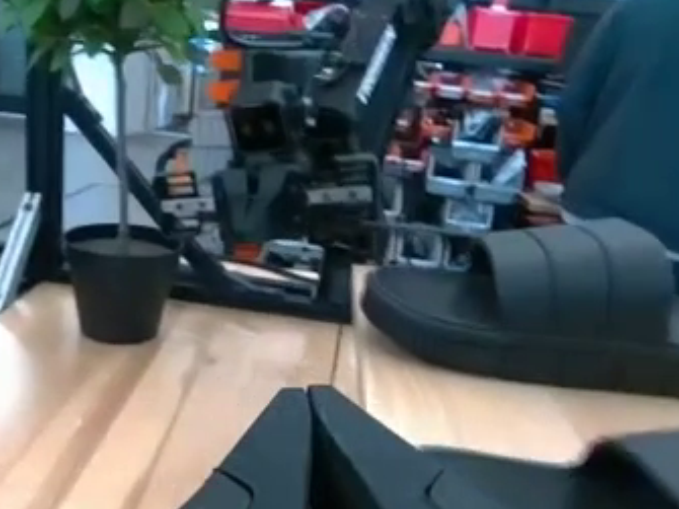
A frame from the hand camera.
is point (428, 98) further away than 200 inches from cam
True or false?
False

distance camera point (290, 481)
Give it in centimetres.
The z-distance from the camera to point (290, 481) is 6.9 centimetres.

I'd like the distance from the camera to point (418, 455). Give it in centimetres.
The camera is separated from point (418, 455) by 7.8 centimetres.

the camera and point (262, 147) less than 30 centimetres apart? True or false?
False

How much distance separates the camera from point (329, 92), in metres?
Measured from the camera, point (329, 92) is 0.640 metres away.

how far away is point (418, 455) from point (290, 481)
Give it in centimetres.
Between point (290, 481) and point (418, 455), the distance is 1.7 centimetres.

